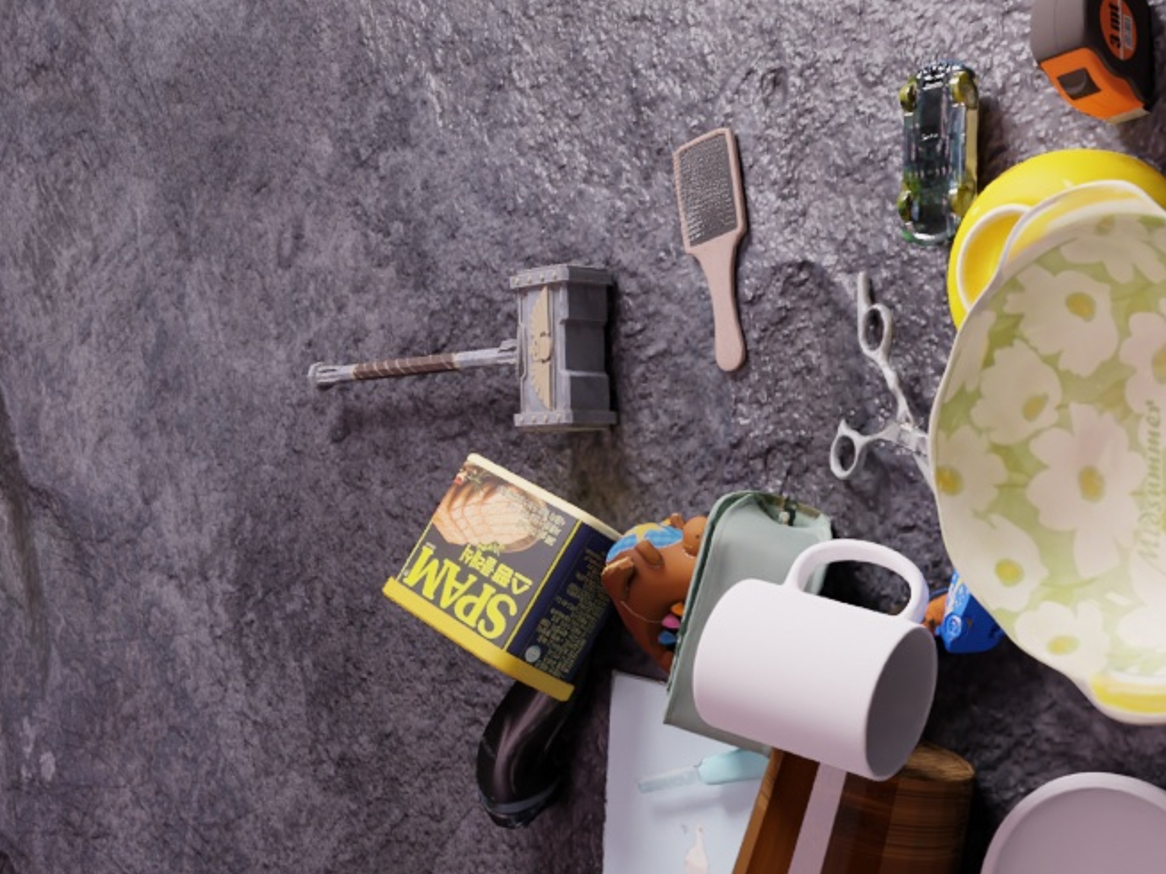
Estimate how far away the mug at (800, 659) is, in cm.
77.2
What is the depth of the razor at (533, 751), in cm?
105.3
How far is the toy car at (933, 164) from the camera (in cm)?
80.6
